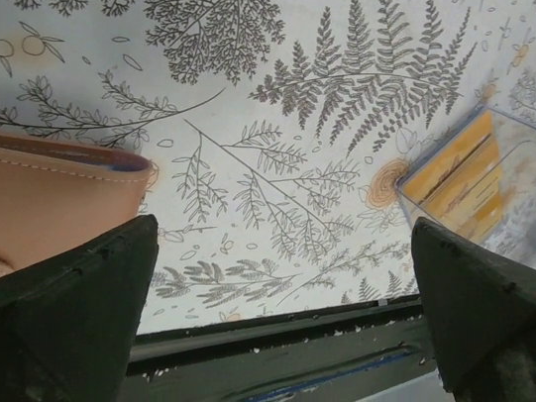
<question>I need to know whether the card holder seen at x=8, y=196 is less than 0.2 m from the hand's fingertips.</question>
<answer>Yes.</answer>
